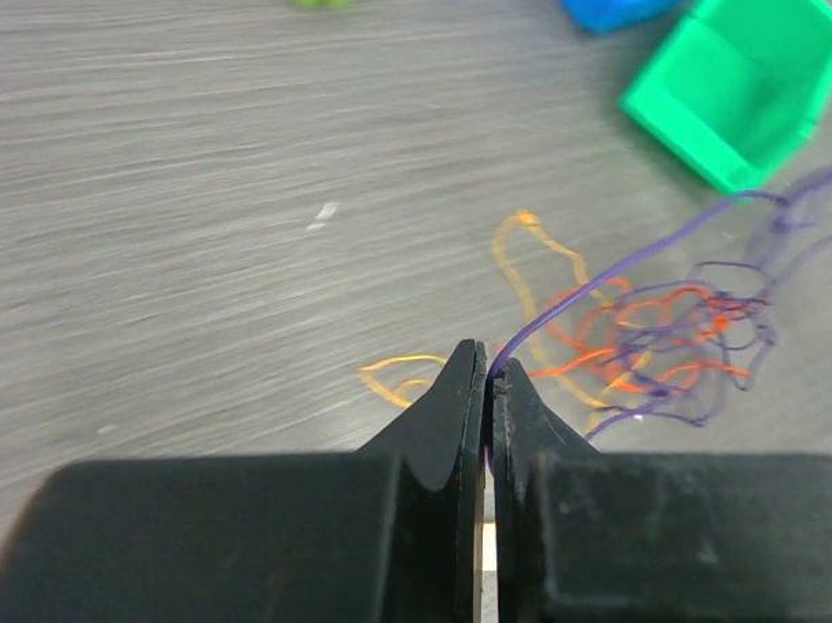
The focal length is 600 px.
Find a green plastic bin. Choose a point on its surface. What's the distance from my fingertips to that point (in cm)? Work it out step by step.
Where the fingertips would meet: pixel (489, 368), depth: about 14.9 cm
Green plastic bin: pixel (730, 90), depth: about 52.4 cm
Ahead = object depth - fingertip depth = 52.4 - 14.9 = 37.5 cm
Right of the fingertips: about 20.6 cm
Down from the fingertips: about -19.9 cm
Distance = sqrt(ahead^2 + right^2 + down^2) = sqrt(37.5^2 + 20.6^2 + (-19.9)^2) = 47.2 cm
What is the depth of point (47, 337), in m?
0.293
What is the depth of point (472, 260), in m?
0.389
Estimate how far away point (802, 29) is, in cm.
49.2
